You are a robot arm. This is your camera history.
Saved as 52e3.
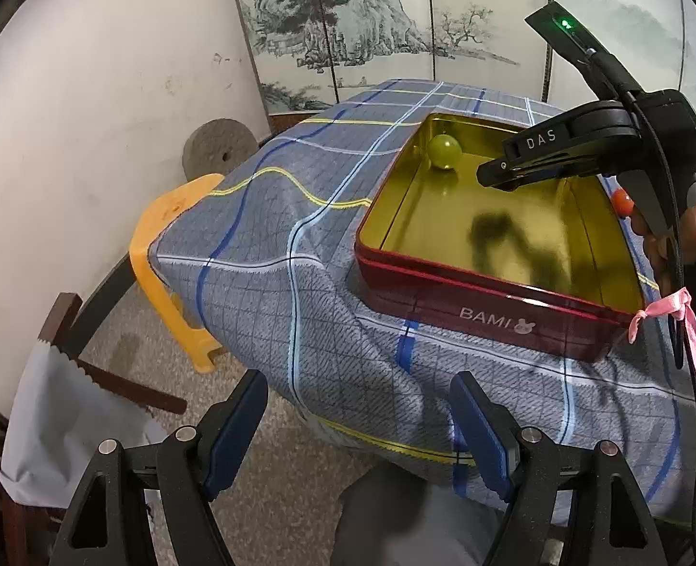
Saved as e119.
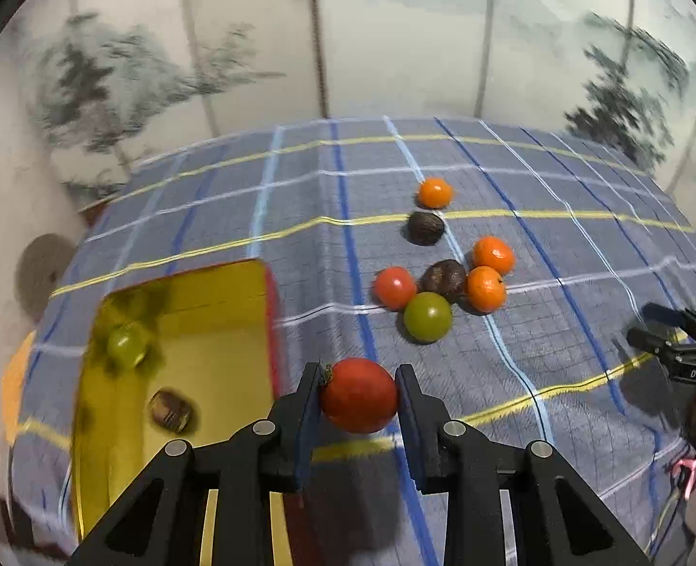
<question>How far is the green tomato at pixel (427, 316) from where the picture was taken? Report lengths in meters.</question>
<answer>0.201</answer>
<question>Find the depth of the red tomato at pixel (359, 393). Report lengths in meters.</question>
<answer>0.100</answer>
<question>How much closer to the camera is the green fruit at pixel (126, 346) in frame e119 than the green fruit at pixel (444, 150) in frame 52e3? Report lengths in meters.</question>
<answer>0.064</answer>
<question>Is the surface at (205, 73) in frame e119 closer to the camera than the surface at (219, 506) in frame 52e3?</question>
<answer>Nope.</answer>
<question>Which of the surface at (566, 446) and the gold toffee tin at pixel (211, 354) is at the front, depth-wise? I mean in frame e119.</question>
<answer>surface at (566, 446)</answer>
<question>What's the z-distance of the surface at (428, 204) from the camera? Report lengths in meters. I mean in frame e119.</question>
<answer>0.314</answer>
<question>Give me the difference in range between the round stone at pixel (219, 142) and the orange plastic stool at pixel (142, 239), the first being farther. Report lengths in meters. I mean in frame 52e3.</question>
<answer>0.733</answer>
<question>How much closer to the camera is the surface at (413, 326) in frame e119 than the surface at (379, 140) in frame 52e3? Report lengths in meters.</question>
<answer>0.143</answer>
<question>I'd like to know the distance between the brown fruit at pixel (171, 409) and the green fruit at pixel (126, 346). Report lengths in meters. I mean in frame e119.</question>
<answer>0.077</answer>
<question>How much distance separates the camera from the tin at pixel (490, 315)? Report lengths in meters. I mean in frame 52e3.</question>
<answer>0.144</answer>
